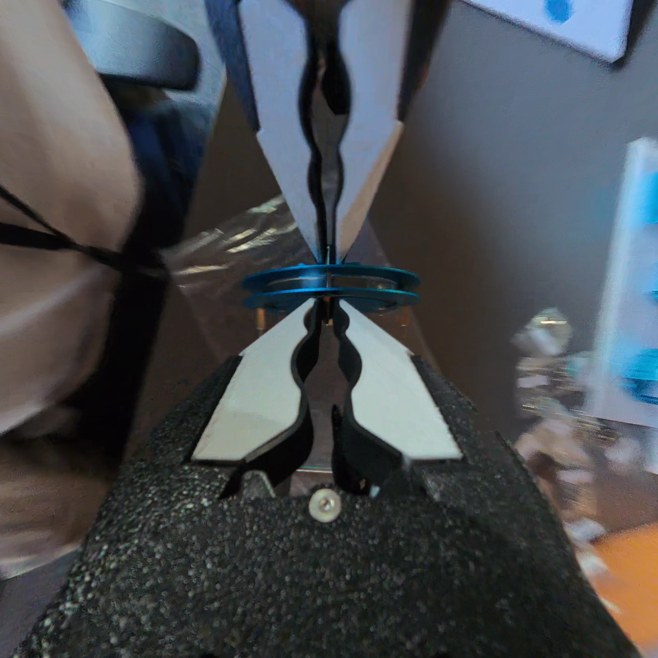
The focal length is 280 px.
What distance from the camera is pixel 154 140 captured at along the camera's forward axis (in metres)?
0.373

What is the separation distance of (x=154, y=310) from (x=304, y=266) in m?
0.312

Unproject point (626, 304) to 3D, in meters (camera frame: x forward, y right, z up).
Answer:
(0.306, 0.330, 0.027)

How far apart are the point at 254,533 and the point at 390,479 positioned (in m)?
0.028

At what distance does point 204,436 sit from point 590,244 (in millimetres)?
411

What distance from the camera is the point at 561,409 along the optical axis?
0.293 m

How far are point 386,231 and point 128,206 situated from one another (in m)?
0.266

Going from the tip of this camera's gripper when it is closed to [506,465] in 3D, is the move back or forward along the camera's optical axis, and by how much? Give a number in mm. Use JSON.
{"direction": "back", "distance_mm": 91}

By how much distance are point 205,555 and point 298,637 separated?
1.8cm

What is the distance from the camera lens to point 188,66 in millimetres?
352

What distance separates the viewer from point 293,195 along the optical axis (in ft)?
0.418

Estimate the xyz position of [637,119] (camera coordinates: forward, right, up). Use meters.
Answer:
(0.311, 0.348, 0.237)

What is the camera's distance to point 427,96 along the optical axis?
0.271 meters

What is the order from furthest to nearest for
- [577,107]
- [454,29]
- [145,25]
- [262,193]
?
[145,25]
[577,107]
[454,29]
[262,193]

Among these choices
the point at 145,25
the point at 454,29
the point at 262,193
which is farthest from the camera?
the point at 145,25

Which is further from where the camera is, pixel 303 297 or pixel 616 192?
pixel 616 192

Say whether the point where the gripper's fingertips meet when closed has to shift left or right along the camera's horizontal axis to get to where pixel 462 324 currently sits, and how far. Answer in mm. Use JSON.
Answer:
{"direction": "right", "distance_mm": 135}

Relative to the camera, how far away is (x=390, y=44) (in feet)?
0.332

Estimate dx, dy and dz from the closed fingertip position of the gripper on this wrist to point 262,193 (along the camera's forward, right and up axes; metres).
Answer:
(0.093, -0.059, 0.105)

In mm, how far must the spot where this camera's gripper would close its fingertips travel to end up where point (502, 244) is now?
234

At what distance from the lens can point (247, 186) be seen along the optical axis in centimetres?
24.3

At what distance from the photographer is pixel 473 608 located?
1.57 inches

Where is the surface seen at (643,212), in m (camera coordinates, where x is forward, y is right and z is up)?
(0.308, 0.351, 0.130)

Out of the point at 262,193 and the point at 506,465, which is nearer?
the point at 506,465

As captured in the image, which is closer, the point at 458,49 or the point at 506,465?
the point at 506,465

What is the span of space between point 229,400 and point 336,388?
183 mm

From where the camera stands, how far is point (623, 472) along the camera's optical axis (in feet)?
1.013
